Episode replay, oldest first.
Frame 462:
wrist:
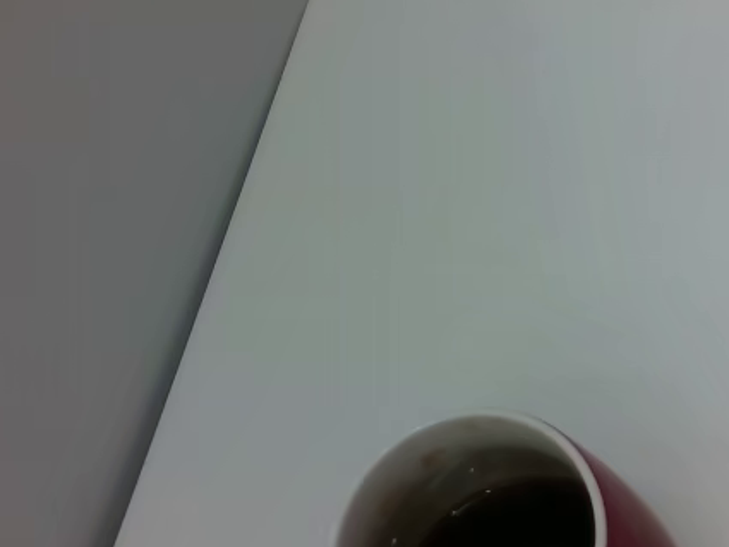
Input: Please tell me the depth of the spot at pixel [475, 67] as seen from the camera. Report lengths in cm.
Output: 50.5 centimeters
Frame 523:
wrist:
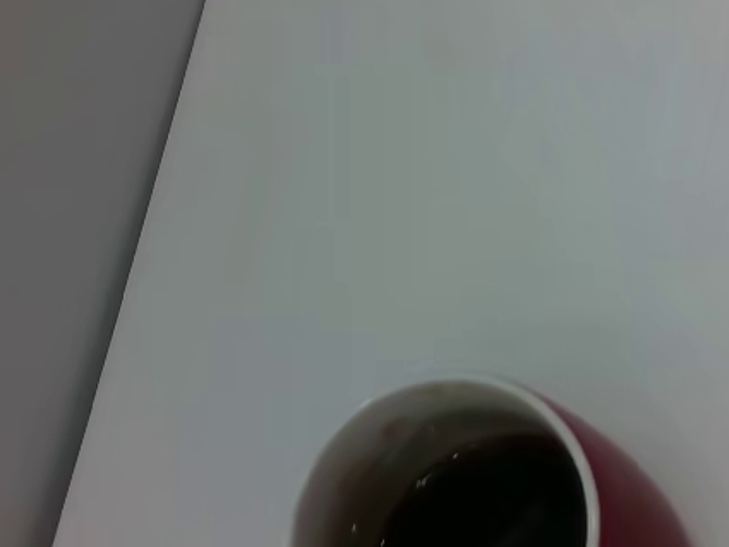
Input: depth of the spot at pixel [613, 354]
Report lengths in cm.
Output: 32.8 centimeters
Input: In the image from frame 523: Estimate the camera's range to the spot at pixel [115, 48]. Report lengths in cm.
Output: 47.3 centimeters
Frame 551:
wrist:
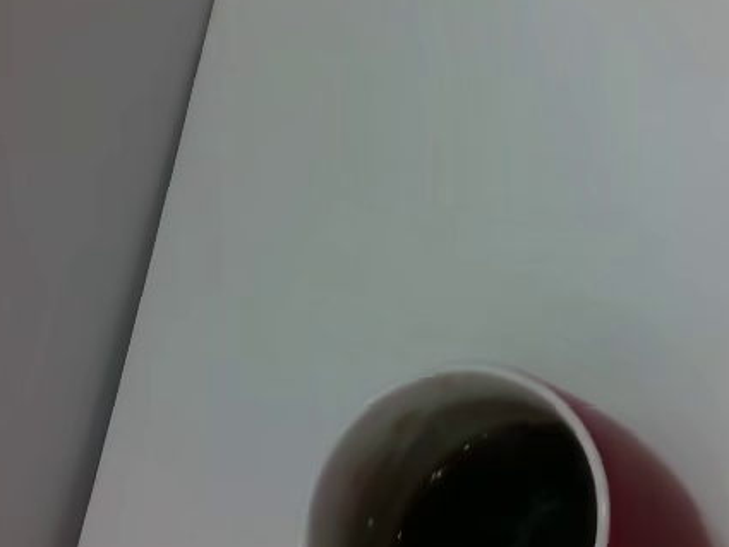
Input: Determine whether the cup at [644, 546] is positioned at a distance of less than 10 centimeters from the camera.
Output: No
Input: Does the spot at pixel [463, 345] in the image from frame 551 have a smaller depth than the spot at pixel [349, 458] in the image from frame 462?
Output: Yes
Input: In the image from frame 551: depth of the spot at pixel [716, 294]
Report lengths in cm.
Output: 31.9 centimeters
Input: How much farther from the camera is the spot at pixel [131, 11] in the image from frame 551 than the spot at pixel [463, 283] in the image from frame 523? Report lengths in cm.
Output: 11.4 centimeters
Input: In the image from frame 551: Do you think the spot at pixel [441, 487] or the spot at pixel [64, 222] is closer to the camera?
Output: The spot at pixel [441, 487]
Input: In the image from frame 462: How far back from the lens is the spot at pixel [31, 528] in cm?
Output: 41.8 centimeters
